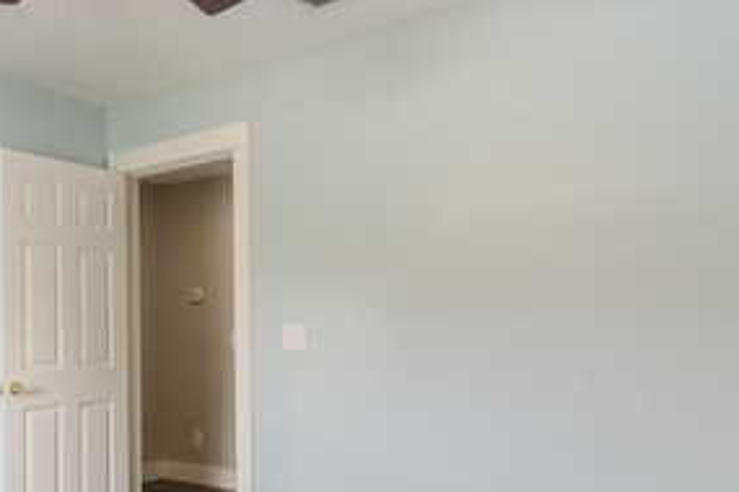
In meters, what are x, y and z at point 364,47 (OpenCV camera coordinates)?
(-0.06, -0.82, 3.26)

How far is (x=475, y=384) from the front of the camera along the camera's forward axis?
2.83 m

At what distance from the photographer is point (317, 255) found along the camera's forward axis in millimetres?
3226

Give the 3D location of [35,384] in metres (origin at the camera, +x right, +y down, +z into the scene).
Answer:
(-1.61, 0.65, 3.09)

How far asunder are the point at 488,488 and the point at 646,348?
0.74 m

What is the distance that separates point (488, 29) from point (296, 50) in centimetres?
84

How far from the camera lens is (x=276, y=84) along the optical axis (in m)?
3.44

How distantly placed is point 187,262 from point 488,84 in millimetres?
3465

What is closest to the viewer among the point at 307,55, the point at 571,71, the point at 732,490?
the point at 732,490

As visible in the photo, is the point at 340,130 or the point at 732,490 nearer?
the point at 732,490

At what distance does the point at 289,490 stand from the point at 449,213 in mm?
1402

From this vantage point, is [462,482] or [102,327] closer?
[462,482]

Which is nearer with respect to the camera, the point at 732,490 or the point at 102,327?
the point at 732,490

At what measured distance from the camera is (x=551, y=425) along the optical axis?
2.69 m

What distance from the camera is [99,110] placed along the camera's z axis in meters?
3.88

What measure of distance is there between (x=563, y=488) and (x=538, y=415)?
270mm

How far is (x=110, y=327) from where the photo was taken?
3.55m

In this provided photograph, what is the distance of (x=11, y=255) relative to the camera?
10.1 feet

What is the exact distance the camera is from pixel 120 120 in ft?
12.7

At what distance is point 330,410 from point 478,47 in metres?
1.56

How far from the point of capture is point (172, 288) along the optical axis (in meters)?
5.82

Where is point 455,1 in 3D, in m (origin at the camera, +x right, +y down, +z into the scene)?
(0.28, -0.91, 3.04)

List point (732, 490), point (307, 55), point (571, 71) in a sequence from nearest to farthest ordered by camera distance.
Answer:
1. point (732, 490)
2. point (571, 71)
3. point (307, 55)
